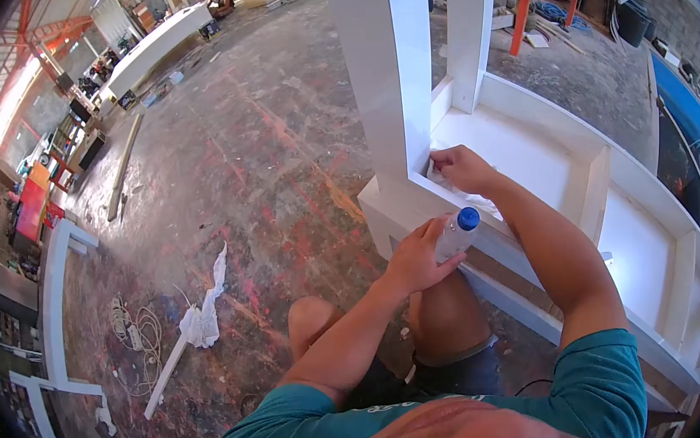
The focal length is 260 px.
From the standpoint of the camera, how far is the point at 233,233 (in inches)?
47.53

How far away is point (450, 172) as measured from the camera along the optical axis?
418 millimetres

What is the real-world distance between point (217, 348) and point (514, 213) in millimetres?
1209

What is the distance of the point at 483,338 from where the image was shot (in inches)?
16.60

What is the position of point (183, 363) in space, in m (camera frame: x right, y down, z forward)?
(-0.814, 0.710, 0.939)

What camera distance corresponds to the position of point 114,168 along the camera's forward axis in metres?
1.942

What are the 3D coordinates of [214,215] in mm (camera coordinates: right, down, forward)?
(-731, -13, 1280)

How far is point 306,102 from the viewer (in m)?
1.493

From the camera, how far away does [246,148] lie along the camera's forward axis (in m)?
1.444

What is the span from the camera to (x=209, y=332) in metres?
0.991

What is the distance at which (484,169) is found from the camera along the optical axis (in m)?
0.377

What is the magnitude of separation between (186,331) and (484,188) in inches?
51.91

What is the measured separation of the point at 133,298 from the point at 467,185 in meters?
1.842

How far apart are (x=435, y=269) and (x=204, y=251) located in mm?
1206

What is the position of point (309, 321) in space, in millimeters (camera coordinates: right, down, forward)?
(-75, 191, 460)

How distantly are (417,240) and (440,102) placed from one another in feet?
1.270

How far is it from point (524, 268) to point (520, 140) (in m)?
0.331

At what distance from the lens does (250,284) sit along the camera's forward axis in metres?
1.068
